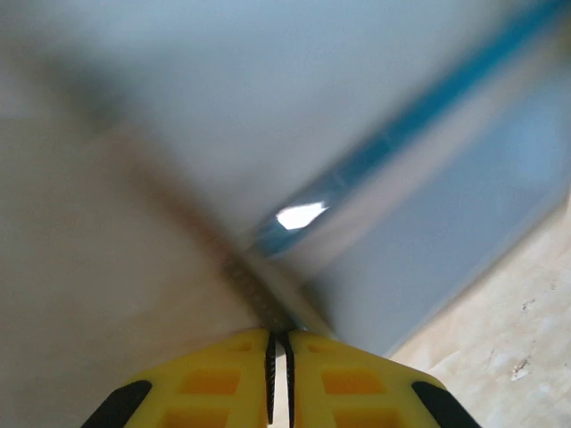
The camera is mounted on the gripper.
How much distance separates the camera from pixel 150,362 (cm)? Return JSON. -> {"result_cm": 8.0}
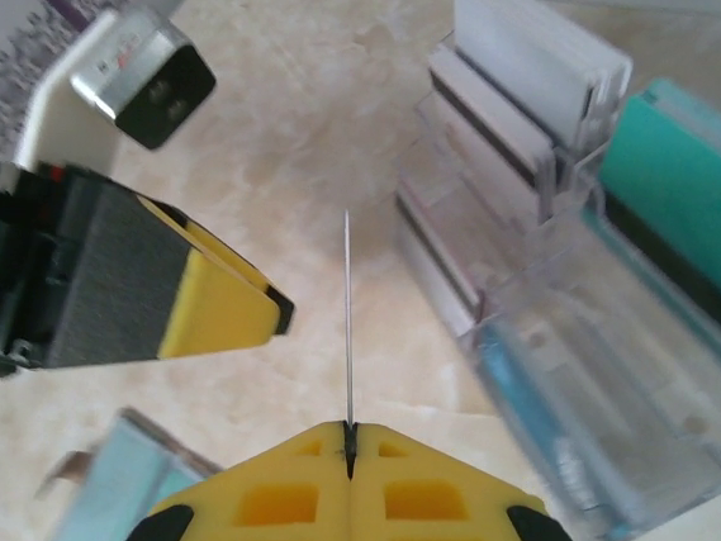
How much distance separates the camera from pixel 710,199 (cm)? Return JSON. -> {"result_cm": 13.7}
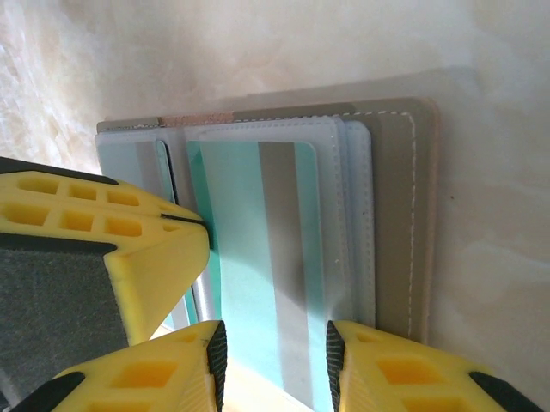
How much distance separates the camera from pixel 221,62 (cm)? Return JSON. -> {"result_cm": 10.5}
